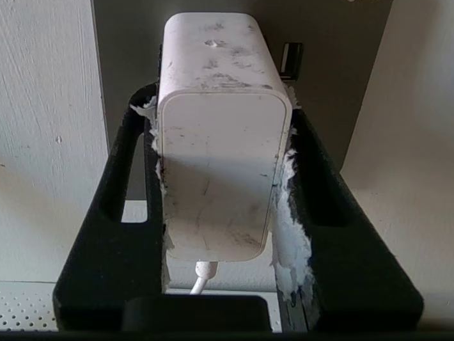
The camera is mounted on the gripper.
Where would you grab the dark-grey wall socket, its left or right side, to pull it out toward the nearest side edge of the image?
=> right
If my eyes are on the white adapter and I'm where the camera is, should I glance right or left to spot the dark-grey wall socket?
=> right
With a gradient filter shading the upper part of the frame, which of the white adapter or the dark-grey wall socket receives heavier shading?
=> the dark-grey wall socket
